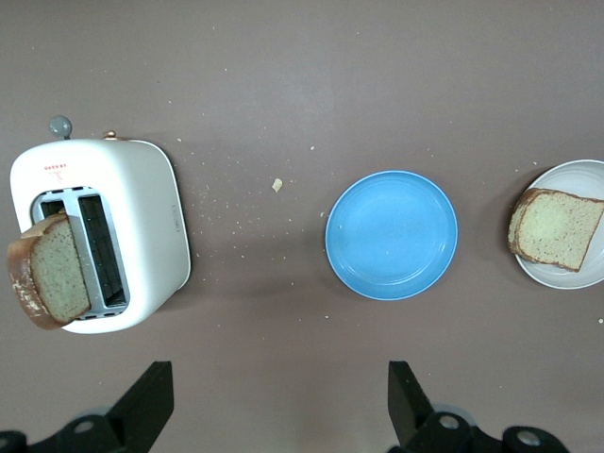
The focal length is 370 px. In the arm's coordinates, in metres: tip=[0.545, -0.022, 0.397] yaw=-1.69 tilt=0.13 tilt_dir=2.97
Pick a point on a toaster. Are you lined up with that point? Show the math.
Toaster: pixel (111, 183)
Where the gripper would land: (299, 213)
Offset right in the image ≈ -0.198 m
Offset up in the image ≈ 0.065 m
Image right, in the arm's axes = (cos(yaw), sin(yaw)) = (cos(-1.69), sin(-1.69)) = (-0.119, -0.993)
Image up, in the arm's axes = (-sin(yaw), cos(yaw)) = (0.993, -0.119)
Move = offset right * image right + offset up * image up = -0.198 * (-0.119, -0.993) + 0.065 * (0.993, -0.119) = (0.088, 0.189) m
New position = tip + move = (0.545, -0.022) + (0.088, 0.189) = (0.633, 0.167) m
Distance to move = sqrt(0.088^2 + 0.189^2) = 0.208 m
Lined up (within 0.02 m)? 0.208 >= 0.02, so no
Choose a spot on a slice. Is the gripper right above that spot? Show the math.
Slice: pixel (44, 269)
Where the gripper would land: (299, 213)
Offset right in the image ≈ -0.244 m
Offset up in the image ≈ -0.011 m
Image right, in the arm's axes = (cos(yaw), sin(yaw)) = (cos(-1.69), sin(-1.69)) = (-0.119, -0.993)
Image up, in the arm's axes = (-sin(yaw), cos(yaw)) = (0.993, -0.119)
Move = offset right * image right + offset up * image up = -0.244 * (-0.119, -0.993) + (-0.011) * (0.993, -0.119) = (0.018, 0.244) m
New position = tip + move = (0.545, -0.022) + (0.018, 0.244) = (0.563, 0.222) m
Distance to move = sqrt(0.018^2 + 0.244^2) = 0.245 m
Lined up (within 0.02 m)? 0.245 >= 0.02, so no
